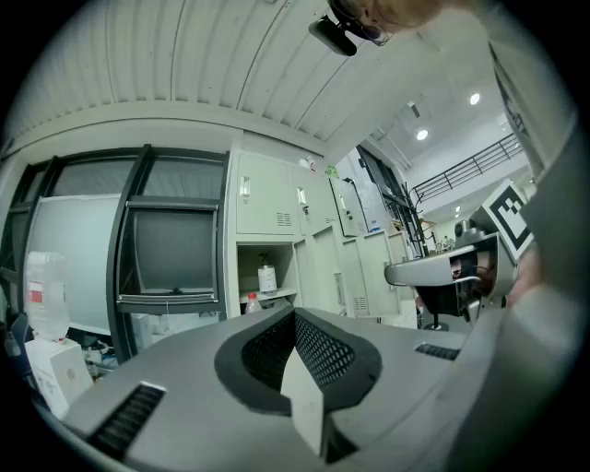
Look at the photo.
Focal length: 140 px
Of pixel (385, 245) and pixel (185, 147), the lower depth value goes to pixel (385, 245).
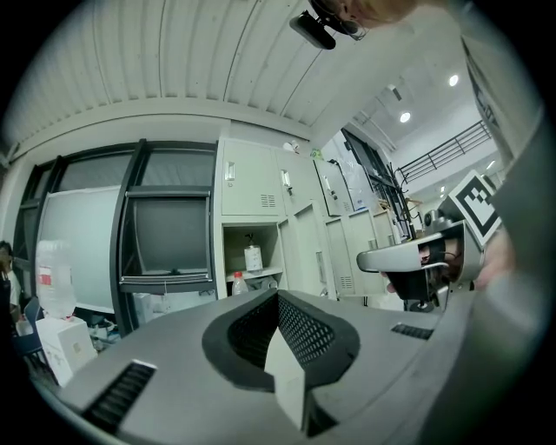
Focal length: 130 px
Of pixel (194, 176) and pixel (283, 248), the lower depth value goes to pixel (283, 248).
